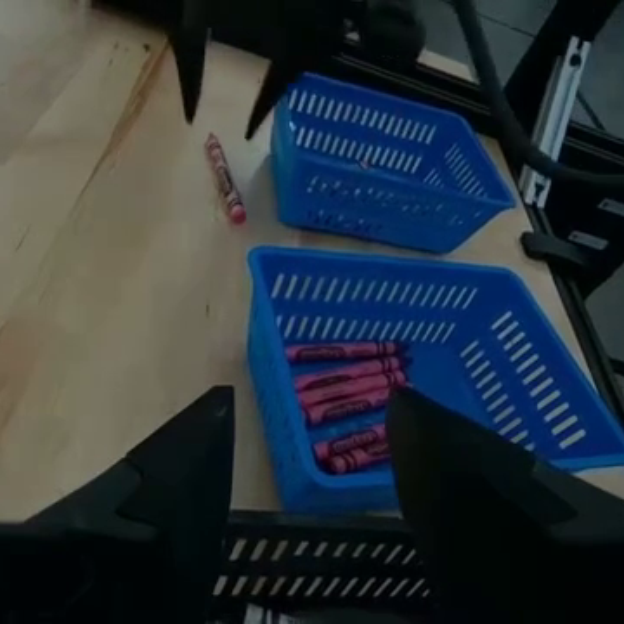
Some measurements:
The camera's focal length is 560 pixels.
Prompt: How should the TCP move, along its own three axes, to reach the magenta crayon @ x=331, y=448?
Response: It's 20 millimetres to the right, 88 millimetres down and 123 millimetres forward.

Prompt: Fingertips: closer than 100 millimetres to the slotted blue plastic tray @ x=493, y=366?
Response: No.

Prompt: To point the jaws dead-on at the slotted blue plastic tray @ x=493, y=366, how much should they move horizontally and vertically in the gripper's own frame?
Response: The in-plane displacement from the gripper axis to the slotted blue plastic tray @ x=493, y=366 amounts to 113 millimetres to the right and 73 millimetres down.

